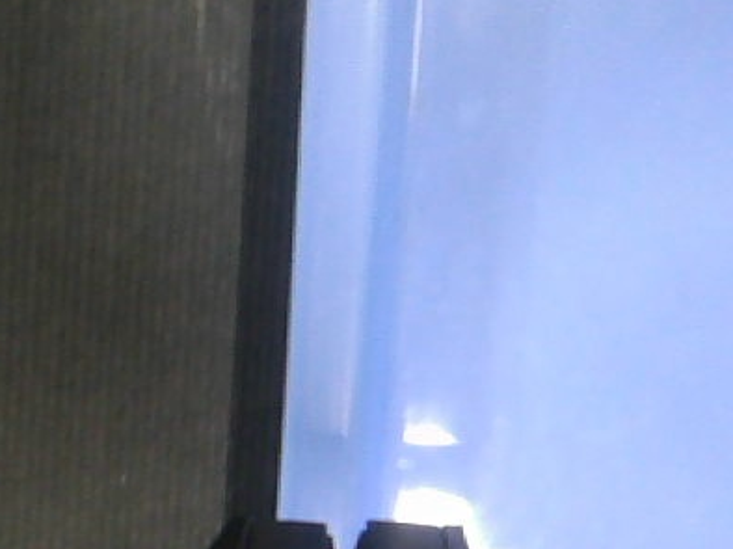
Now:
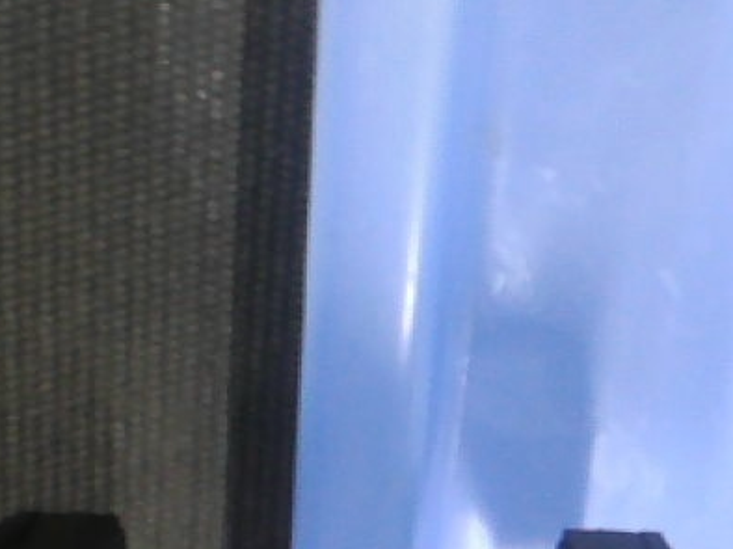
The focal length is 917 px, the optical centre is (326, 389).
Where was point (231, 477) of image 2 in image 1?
[240, 346]
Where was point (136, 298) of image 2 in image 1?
[175, 216]
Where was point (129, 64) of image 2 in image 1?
[175, 61]
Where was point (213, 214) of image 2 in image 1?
[228, 159]
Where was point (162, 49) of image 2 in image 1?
[197, 52]
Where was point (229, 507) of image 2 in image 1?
[238, 370]
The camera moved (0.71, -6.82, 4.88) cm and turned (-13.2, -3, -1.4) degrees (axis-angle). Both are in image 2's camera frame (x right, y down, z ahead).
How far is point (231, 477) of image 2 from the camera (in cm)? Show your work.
Same point in image 1: (240, 346)
Lens distortion: small
Corrected for the turn = (240, 346) rotated by (13.2, 3, 1.4) degrees = (290, 127)
Disparity in y = 127 - 477 = -350 px
Pixels from centre = 127 - 389 = -262 px
Depth = (focal length * move down - pixels from centre * move ahead) / disparity = (917 * (-6.82) - (-262) * 4.88) / (-350) = (-6253.94 - (-1278.56)) / (-350) = -4975.38 / (-350) = 14.2 cm
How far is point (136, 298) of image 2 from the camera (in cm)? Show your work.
Same point in image 1: (175, 216)
Lens distortion: small
Corrected for the turn = (175, 216) rotated by (13.2, 3, 1.4) degrees = (222, -18)
Disparity in y = -18 - 298 = -316 px
Pixels from centre = -18 - 389 = -407 px
Depth = (focal length * move down - pixels from centre * move ahead) / disparity = (917 * (-6.82) - (-407) * 4.88) / (-316) = (-6253.94 - (-1986.16)) / (-316) = -4267.78 / (-316) = 13.5 cm
